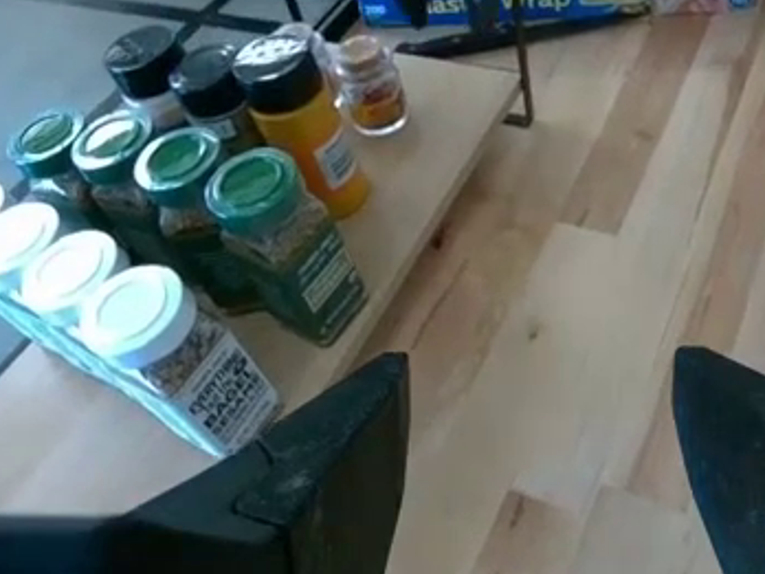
Tell me how wide the black lid located at (143, 56) is. A rough figure will do. Answer in a sentence.
Measured across, the black lid located at (143, 56) comes to 38 millimeters.
i need the depth for the black lid located at (143, 56)
A rough figure will do. Answer in a sentence.
The black lid located at (143, 56) sits 407 millimeters from the camera.
What is the distance between the black-lidded jar located at (207, 86) and the black lid located at (143, 56), measured point to point? A rough figure will do. Answer in a sentence.
Taking depth into account, the black-lidded jar located at (207, 86) and the black lid located at (143, 56) are 53 millimeters apart.
